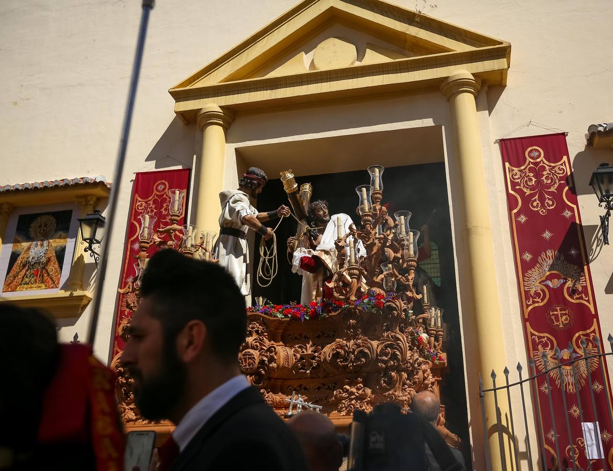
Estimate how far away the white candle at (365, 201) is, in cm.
795.3
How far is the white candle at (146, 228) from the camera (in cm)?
868.0
